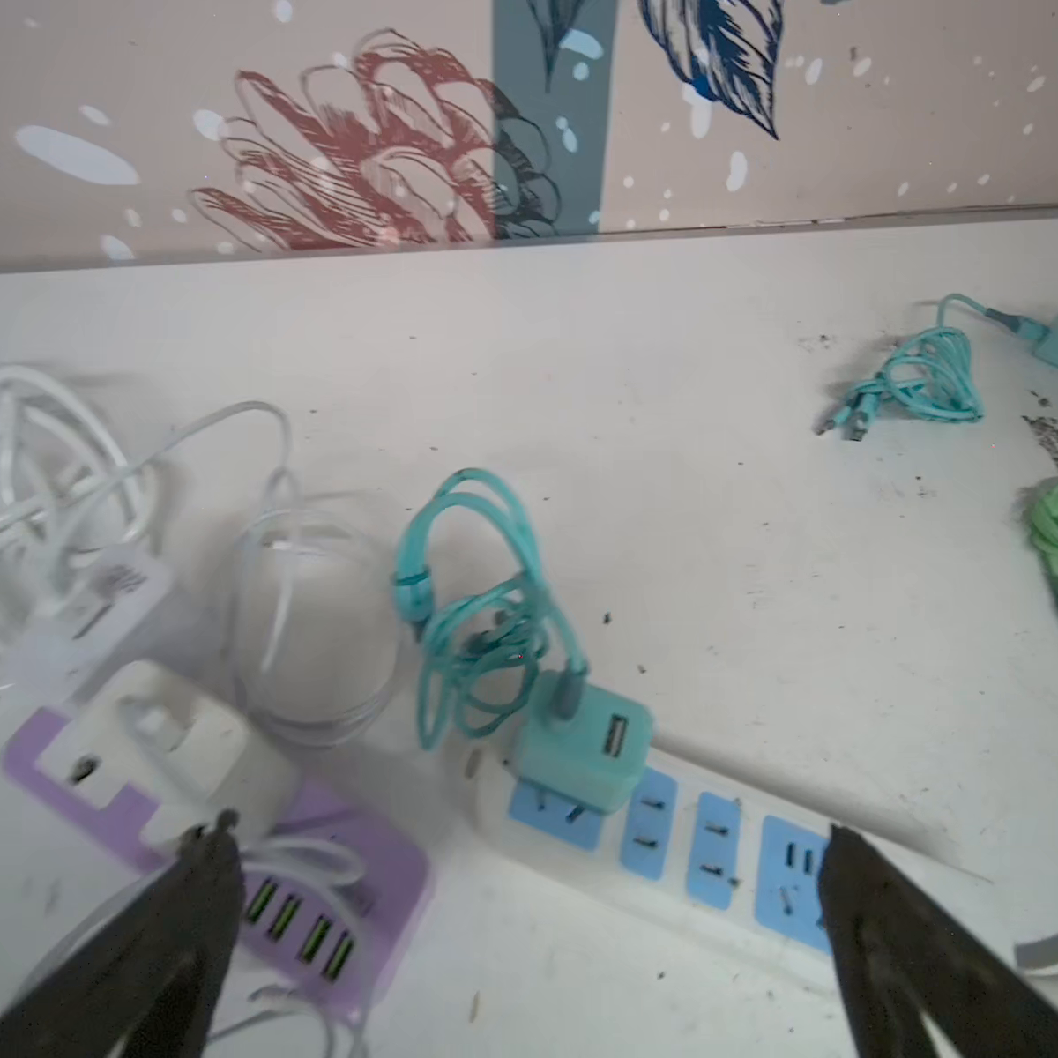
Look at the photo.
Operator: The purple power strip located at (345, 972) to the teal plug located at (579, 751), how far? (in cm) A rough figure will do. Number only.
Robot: 10
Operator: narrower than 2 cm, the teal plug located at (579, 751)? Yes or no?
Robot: no
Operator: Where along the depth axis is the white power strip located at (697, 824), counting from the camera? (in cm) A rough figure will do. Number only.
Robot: 22
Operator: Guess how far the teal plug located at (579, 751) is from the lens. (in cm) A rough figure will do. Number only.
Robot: 18
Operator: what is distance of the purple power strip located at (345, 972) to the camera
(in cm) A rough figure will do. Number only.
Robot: 19
